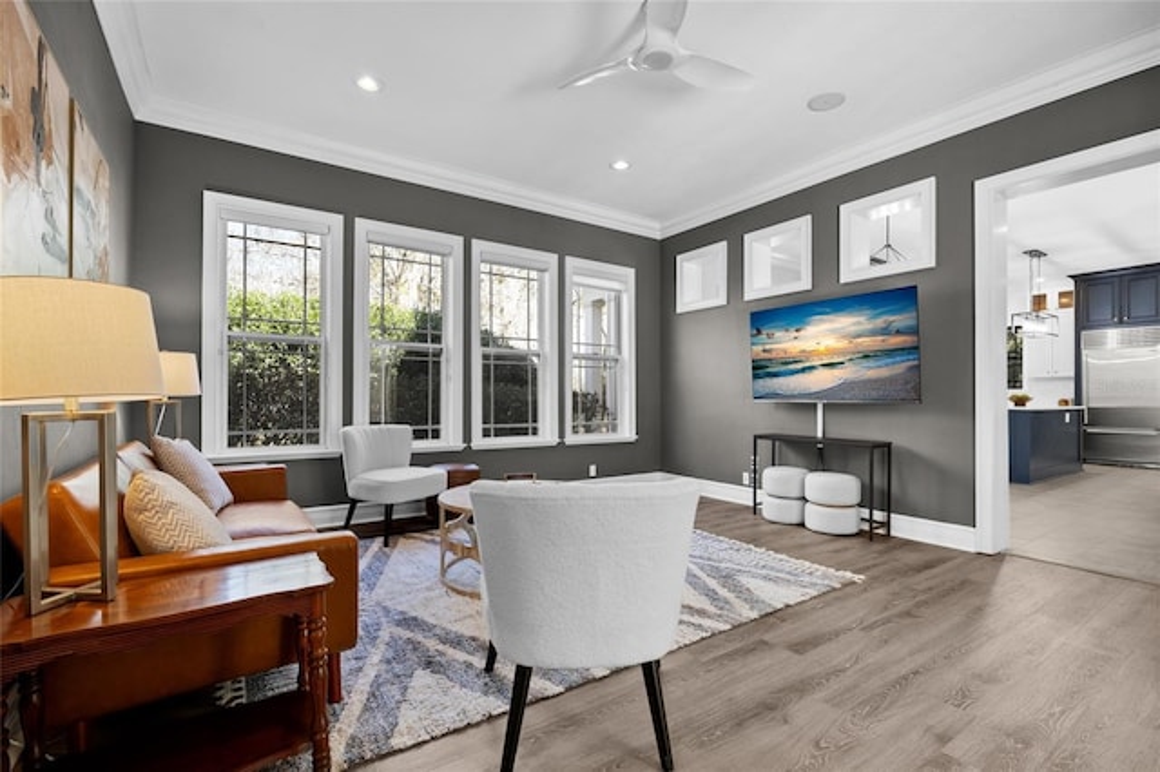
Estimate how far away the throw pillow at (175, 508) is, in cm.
170.5
